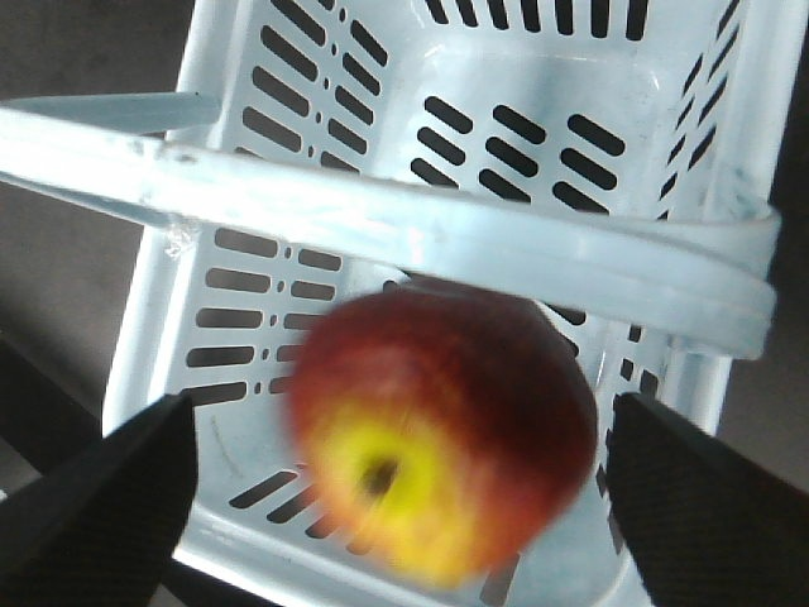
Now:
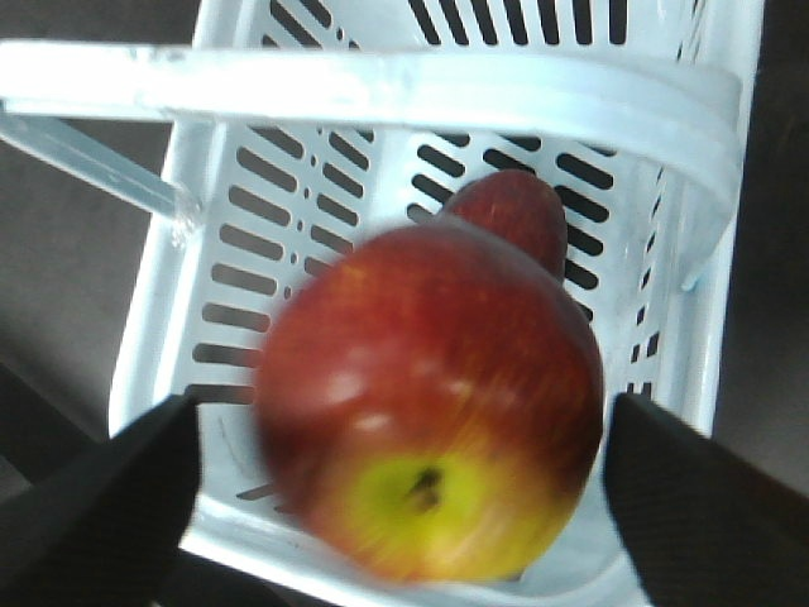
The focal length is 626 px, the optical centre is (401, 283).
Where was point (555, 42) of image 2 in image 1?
[568, 32]
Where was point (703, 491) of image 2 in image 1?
on the gripper
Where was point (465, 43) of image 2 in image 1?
[474, 25]
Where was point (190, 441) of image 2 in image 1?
on the gripper
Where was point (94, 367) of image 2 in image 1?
[91, 340]
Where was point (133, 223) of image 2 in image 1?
hidden
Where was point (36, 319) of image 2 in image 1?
[30, 289]
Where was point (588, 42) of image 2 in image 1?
[602, 35]
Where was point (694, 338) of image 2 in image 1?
[695, 387]
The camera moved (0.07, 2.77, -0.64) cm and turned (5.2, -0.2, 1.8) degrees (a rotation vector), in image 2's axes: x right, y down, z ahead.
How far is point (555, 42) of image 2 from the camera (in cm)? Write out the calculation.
Same point in image 1: (568, 32)
Lens distortion: small
Without the rotation = (568, 32) rotated by (-5.2, 0.2, -1.8) degrees = (558, 91)
Parallax in y = 91 - 42 = 49 px
Pixels from centre = 91 - 283 = -192 px
Depth = (focal length * move down - pixels from centre * move ahead) / parallax = (626 * 2.77 - (-192) * (-0.64)) / 49 = (1734.02 - 122.88) / 49 = 1611.14 / 49 = 32.9 cm
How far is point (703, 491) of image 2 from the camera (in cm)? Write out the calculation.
Same point in image 1: it moves with the camera, so can't triangulate
Estimated depth: about 8.8 cm
